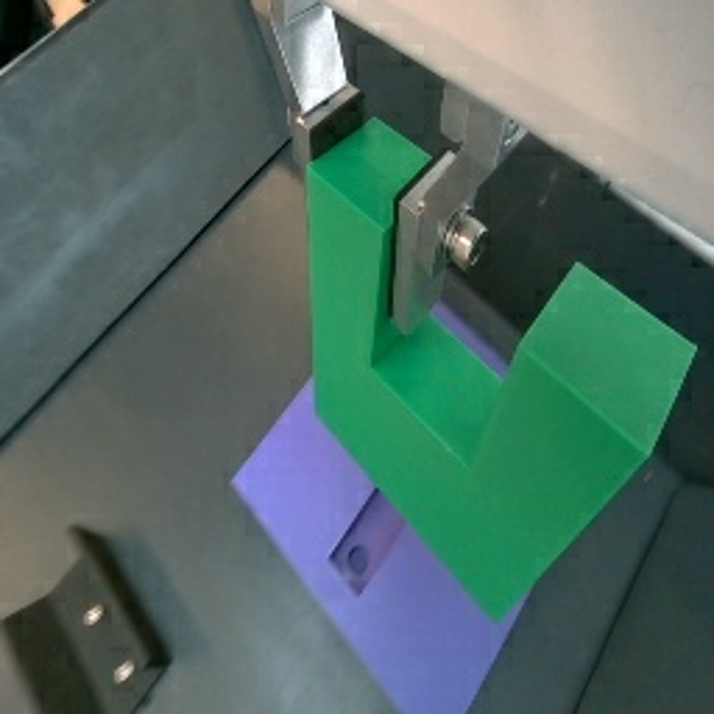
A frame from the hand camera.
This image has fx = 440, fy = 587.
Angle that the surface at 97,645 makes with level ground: 1°
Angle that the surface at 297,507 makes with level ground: 1°
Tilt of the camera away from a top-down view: 26°
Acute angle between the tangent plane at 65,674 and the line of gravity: 39°
